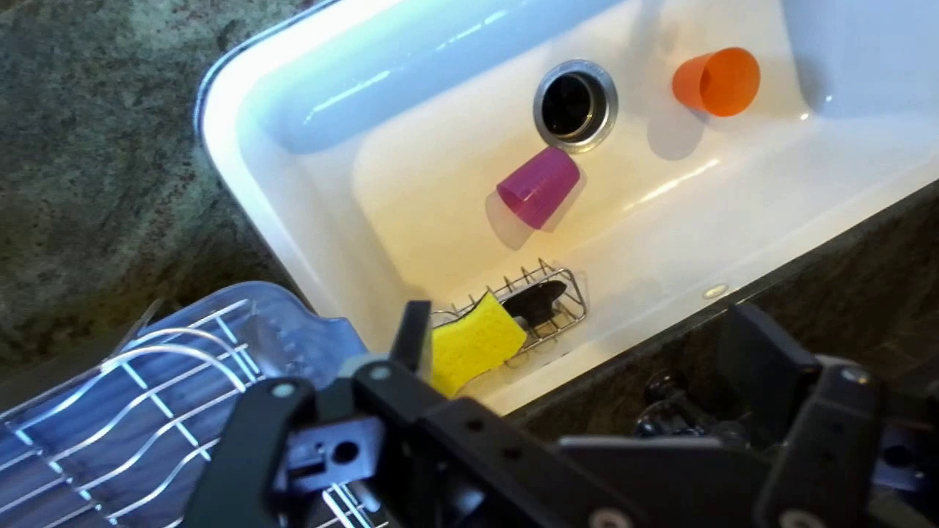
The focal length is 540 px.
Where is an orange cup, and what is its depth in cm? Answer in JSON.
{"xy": [715, 81], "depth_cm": 62.2}
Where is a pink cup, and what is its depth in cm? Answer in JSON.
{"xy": [536, 188], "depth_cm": 63.0}
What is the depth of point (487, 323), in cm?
54.9
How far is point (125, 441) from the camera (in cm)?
39.8
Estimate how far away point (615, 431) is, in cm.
56.3
